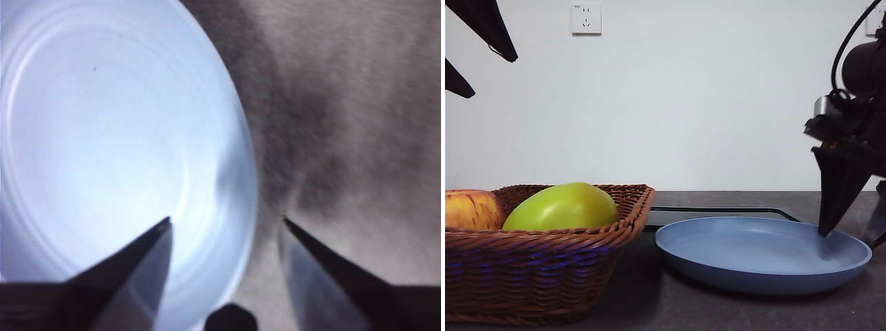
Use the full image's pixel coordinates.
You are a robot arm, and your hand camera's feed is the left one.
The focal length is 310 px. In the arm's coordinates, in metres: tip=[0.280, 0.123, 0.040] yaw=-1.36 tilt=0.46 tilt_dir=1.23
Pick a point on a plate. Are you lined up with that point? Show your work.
Plate: at (103, 151)
Spot straight below the gripper: (253, 217)
Offset right in the picture: about -0.087 m
Offset up in the picture: about 0.028 m
Picture right, in the arm's axes = (cos(yaw), sin(yaw)) = (cos(-1.36), sin(-1.36)) = (0.209, -0.978)
Picture up, in the arm's axes = (-sin(yaw), cos(yaw)) = (0.978, 0.209)
Move = offset right * picture right + offset up * picture up = -0.087 * (0.209, -0.978) + 0.028 * (0.978, 0.209) = (0.009, 0.091) m
New position = tip + move = (0.280, 0.123) + (0.009, 0.091) = (0.289, 0.214) m
Distance to move = sqrt(0.009^2 + 0.091^2) = 0.091 m
Lined up (within 0.02 m)? 0.091 >= 0.02, so no
